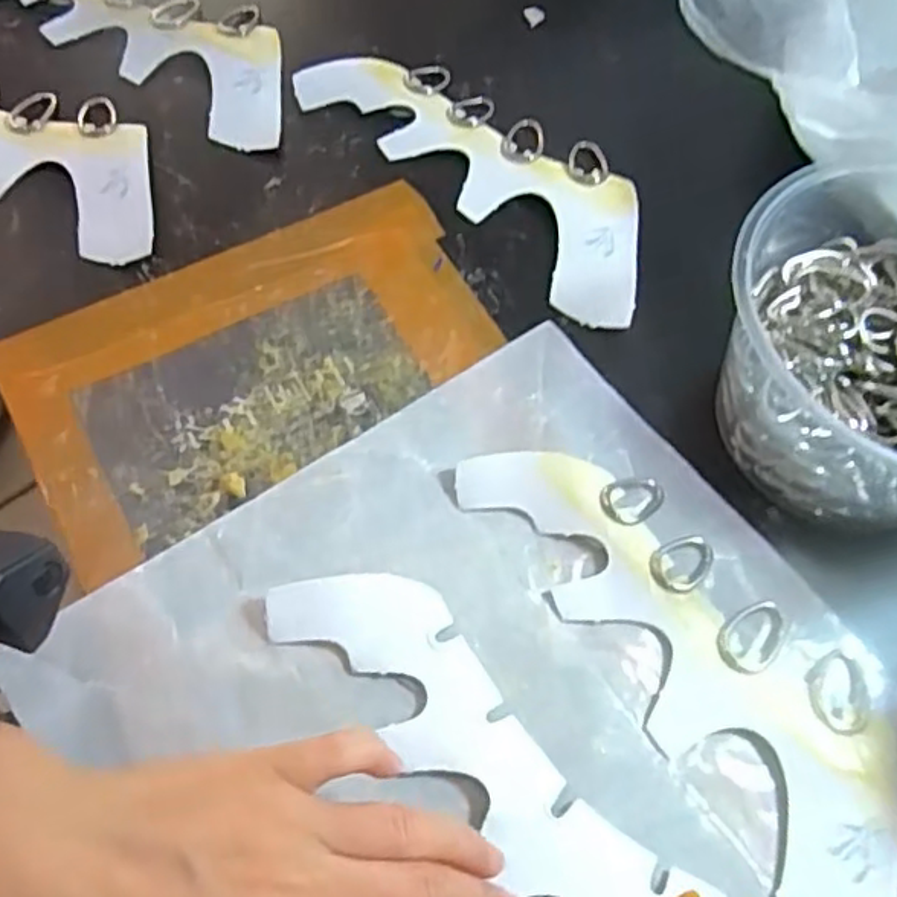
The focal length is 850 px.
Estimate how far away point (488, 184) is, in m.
0.431
